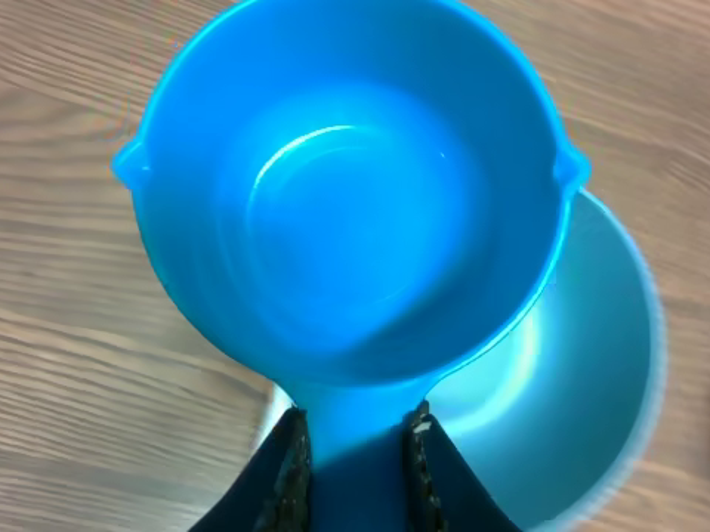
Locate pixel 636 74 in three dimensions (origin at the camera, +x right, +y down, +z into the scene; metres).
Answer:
(0.200, -0.136, 0.333)

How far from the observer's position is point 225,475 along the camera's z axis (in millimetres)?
279

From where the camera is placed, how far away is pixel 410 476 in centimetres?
7.6

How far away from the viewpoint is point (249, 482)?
6.6 centimetres

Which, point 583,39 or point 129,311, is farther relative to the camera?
point 583,39

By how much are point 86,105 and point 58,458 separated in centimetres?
19.8

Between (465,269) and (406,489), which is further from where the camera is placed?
(465,269)

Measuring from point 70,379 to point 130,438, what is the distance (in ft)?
0.153

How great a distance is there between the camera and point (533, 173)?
104mm

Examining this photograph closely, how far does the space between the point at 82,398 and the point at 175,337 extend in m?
0.059

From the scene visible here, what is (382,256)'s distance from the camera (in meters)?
0.133

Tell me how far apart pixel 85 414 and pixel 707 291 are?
41.3 centimetres

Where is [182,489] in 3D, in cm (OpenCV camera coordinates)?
(-9.8, 12.8, 27.5)

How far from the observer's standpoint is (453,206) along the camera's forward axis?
128 millimetres

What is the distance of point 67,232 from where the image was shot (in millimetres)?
271

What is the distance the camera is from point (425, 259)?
0.131 m

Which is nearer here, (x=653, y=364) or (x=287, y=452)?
(x=287, y=452)
